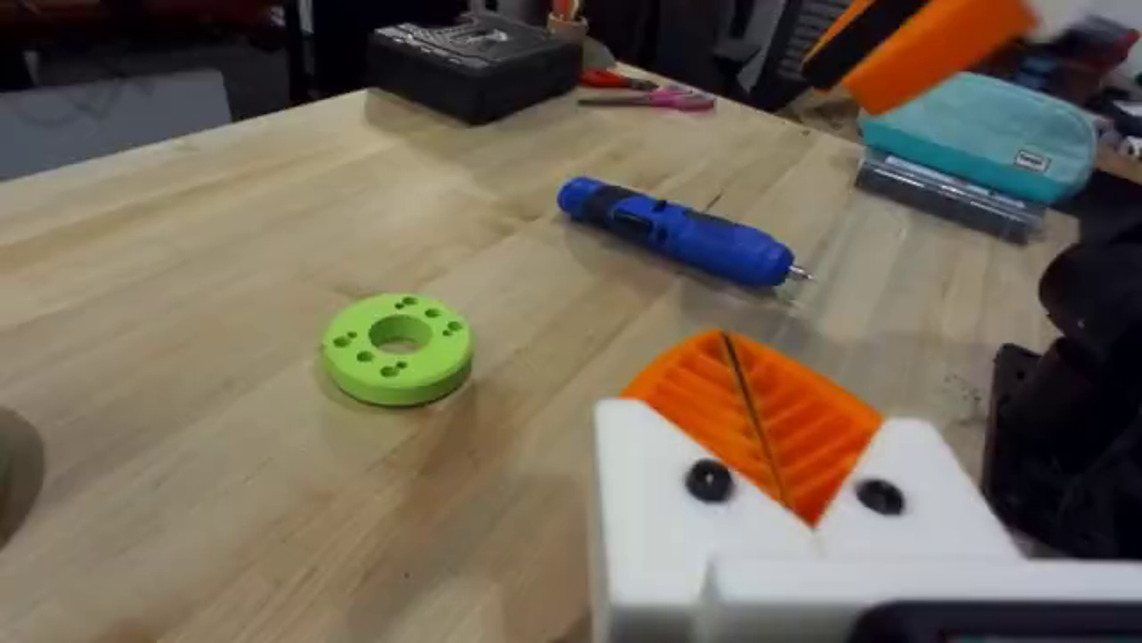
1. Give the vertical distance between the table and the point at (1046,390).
approximately 5.3 cm
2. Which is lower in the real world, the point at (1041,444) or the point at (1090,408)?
the point at (1041,444)
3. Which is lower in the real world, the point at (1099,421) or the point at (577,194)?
the point at (577,194)
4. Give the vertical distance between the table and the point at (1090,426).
approximately 5.1 cm
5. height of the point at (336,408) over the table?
approximately 0.0 cm
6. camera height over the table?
approximately 28.1 cm
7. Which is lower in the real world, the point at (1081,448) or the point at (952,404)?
the point at (952,404)
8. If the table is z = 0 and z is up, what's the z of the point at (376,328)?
approximately 1.5 cm
